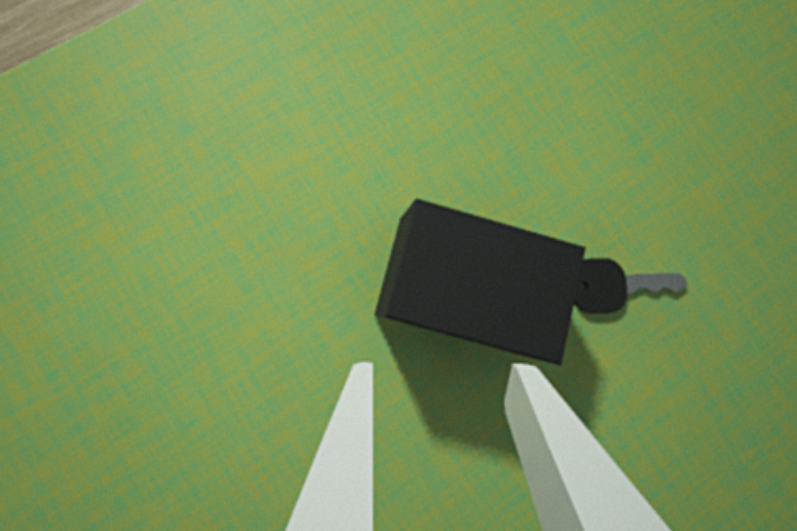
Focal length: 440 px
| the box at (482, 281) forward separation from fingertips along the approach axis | 67 mm. |
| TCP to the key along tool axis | 100 mm. |
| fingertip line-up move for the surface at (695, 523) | 123 mm to the right, then 126 mm down. |
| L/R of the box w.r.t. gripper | Right. |
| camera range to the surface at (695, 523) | 182 mm. |
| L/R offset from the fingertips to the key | 92 mm to the right. |
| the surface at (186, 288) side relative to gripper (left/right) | Left. |
